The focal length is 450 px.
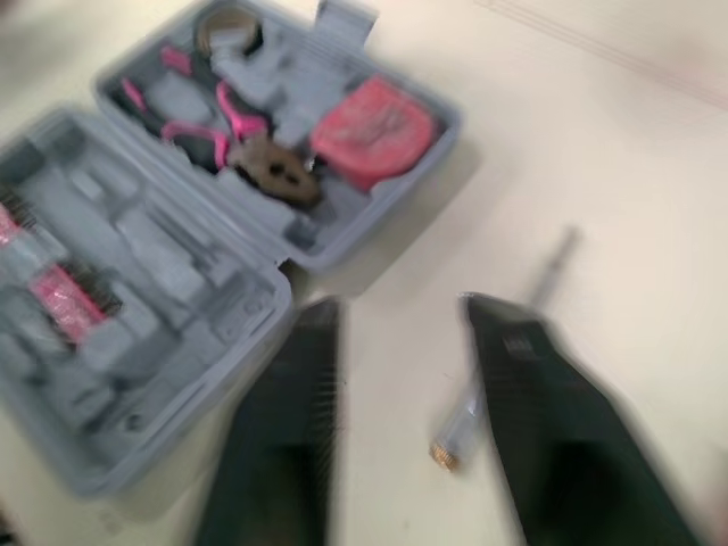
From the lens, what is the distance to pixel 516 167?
0.230 meters

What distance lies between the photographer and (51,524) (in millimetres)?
182

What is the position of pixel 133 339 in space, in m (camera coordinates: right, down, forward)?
(-0.105, 0.030, 0.200)

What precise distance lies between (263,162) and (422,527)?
0.186 m

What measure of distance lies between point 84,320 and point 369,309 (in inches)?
5.28

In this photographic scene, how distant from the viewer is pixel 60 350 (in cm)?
20.5

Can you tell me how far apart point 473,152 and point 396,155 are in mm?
46

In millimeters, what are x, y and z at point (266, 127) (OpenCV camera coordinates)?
(-54, -82, 248)

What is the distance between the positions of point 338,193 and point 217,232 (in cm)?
6.3

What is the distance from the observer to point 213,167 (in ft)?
0.794

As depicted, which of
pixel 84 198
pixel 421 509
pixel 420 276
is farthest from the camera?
pixel 84 198

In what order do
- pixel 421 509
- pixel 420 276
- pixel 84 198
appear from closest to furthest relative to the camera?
1. pixel 421 509
2. pixel 420 276
3. pixel 84 198

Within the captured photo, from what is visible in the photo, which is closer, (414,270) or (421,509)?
(421,509)

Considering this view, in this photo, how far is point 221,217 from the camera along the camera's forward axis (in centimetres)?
22.1

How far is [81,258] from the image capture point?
22.8cm

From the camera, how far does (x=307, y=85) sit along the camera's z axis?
0.263m

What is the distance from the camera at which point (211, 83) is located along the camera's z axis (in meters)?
0.267

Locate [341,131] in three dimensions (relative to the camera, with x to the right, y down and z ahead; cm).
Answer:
(-1.1, -7.5, 23.2)

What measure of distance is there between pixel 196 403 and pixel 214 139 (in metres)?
0.142

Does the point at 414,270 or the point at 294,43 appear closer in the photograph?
the point at 414,270

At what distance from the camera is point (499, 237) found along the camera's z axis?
0.214 metres

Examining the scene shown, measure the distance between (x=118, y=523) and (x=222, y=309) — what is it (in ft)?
0.313

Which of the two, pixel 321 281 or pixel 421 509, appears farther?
pixel 321 281
